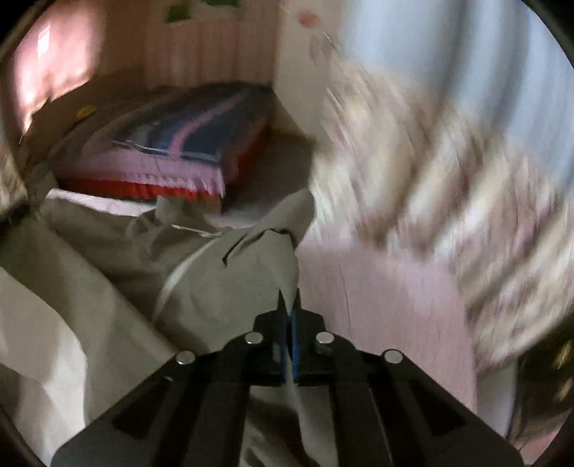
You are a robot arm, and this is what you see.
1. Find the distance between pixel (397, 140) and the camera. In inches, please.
8.0
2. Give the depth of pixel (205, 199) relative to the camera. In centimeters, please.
128.1
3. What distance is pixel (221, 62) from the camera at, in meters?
2.137
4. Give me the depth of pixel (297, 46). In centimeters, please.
155.1
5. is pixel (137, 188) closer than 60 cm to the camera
No.
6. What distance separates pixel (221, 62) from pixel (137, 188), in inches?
84.1
